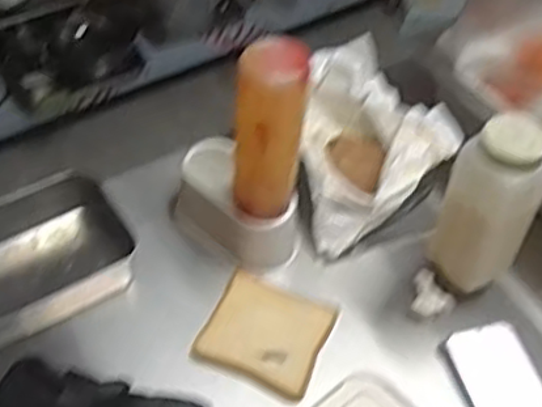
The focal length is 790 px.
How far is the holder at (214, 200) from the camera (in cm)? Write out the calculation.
Endpoints: (182, 161), (294, 255)
Real span ≈ 17.0 cm
Apparent span = √((294 − 182)² + (255 − 161)²) = 146 px
Distance from the camera = focal length × real span / apparent span = 790 × 17.0 / 146 = 92.0 cm
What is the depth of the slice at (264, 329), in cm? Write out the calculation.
Endpoints: (208, 318), (316, 364)
Real span ≈ 12.6 cm
Apparent span = √((316 − 208)² + (364 − 318)²) = 117 px
Distance from the camera = focal length × real span / apparent span = 790 × 12.6 / 117 = 85.1 cm
